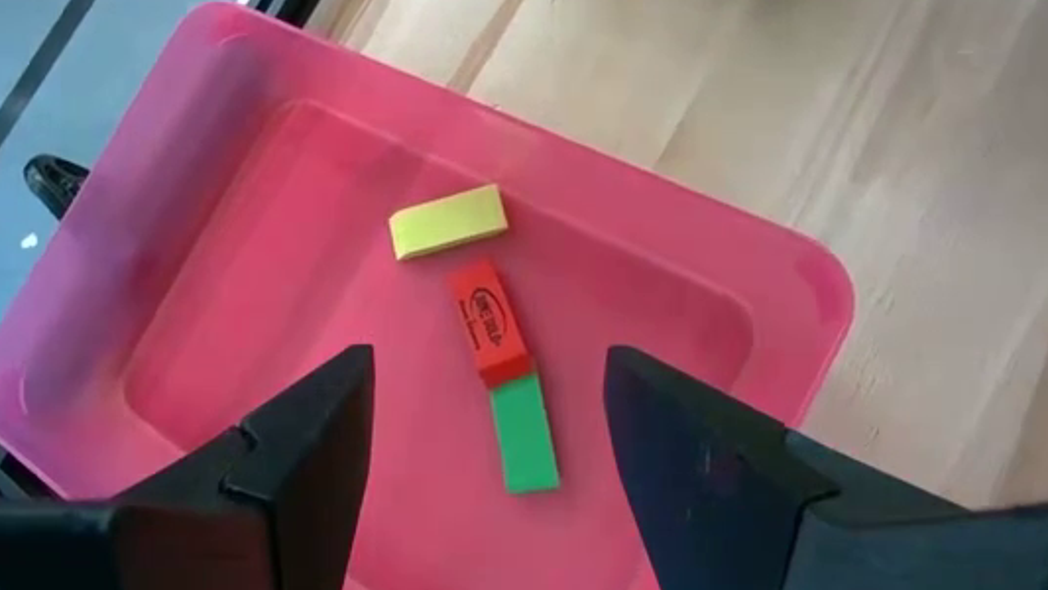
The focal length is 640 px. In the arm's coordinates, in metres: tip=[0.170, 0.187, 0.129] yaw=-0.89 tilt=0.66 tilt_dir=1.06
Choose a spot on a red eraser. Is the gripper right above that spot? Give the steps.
Red eraser: pixel (492, 331)
Spot straight below the gripper: (575, 408)
Offset right in the picture ≈ -0.028 m
Offset up in the picture ≈ 0.029 m
Picture right, in the arm's axes = (cos(yaw), sin(yaw)) = (cos(-0.89), sin(-0.89)) = (0.629, -0.777)
Picture up, in the arm's axes = (-sin(yaw), cos(yaw)) = (0.777, 0.629)
Move = offset right × picture right + offset up × picture up = -0.028 × (0.629, -0.777) + 0.029 × (0.777, 0.629) = (0.005, 0.040) m
Goal = tip + move = (0.170, 0.187) + (0.005, 0.040) = (0.175, 0.227) m
Distance to move = √(0.005² + 0.040²) = 0.040 m
Lined up (within 0.02 m)? 0.040 ≥ 0.02, so no
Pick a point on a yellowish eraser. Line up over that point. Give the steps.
Yellowish eraser: pixel (453, 221)
Spot straight below the gripper: (575, 408)
Offset right in the picture ≈ -0.045 m
Offset up in the picture ≈ 0.076 m
Picture right, in the arm's axes = (cos(yaw), sin(yaw)) = (cos(-0.89), sin(-0.89)) = (0.629, -0.777)
Picture up, in the arm's axes = (-sin(yaw), cos(yaw)) = (0.777, 0.629)
Move = offset right × picture right + offset up × picture up = -0.045 × (0.629, -0.777) + 0.076 × (0.777, 0.629) = (0.031, 0.083) m
Goal = tip + move = (0.170, 0.187) + (0.031, 0.083) = (0.201, 0.270) m
Distance to move = √(0.031² + 0.083²) = 0.089 m
Lined up to begin with (within 0.02 m)? 0.089 ≥ 0.02, so no
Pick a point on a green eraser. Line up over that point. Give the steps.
Green eraser: pixel (527, 457)
Spot straight below the gripper: (575, 408)
Offset right in the picture ≈ -0.017 m
Offset up in the picture ≈ -0.018 m
Picture right, in the arm's axes = (cos(yaw), sin(yaw)) = (cos(-0.89), sin(-0.89)) = (0.629, -0.777)
Picture up, in the arm's axes = (-sin(yaw), cos(yaw)) = (0.777, 0.629)
Move = offset right × picture right + offset up × picture up = -0.017 × (0.629, -0.777) + (-0.018) × (0.777, 0.629) = (-0.025, 0.002) m
Goal = tip + move = (0.170, 0.187) + (-0.025, 0.002) = (0.145, 0.189) m
Distance to move = √((-0.025)² + 0.002²) = 0.025 m
Lined up to begin with (within 0.02 m)? 0.025 ≥ 0.02, so no
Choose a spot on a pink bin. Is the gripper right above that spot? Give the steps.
Pink bin: pixel (217, 272)
Spot straight below the gripper: (575, 408)
Offset right in the picture ≈ -0.162 m
Offset up in the picture ≈ 0.064 m
Picture right, in the arm's axes = (cos(yaw), sin(yaw)) = (cos(-0.89), sin(-0.89)) = (0.629, -0.777)
Picture up, in the arm's axes = (-sin(yaw), cos(yaw)) = (0.777, 0.629)
Move = offset right × picture right + offset up × picture up = -0.162 × (0.629, -0.777) + 0.064 × (0.777, 0.629) = (-0.052, 0.166) m
Goal = tip + move = (0.170, 0.187) + (-0.052, 0.166) = (0.118, 0.353) m
Distance to move = √((-0.052)² + 0.166²) = 0.174 m
Lined up (within 0.02 m)? 0.174 ≥ 0.02, so no
